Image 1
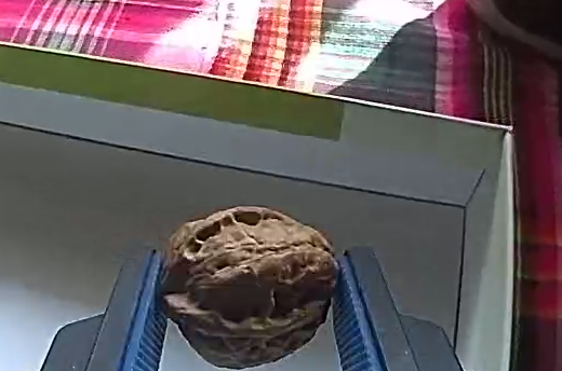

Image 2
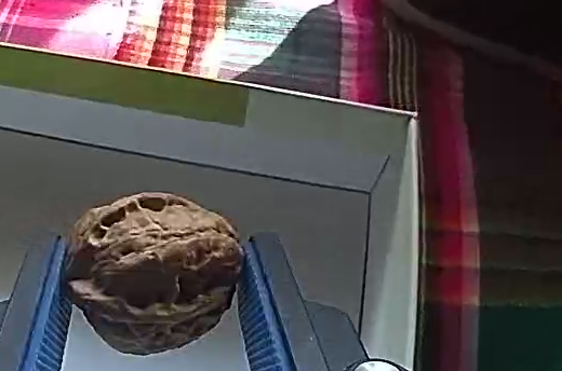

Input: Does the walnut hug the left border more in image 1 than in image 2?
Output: no
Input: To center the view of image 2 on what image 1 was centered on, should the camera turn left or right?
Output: left
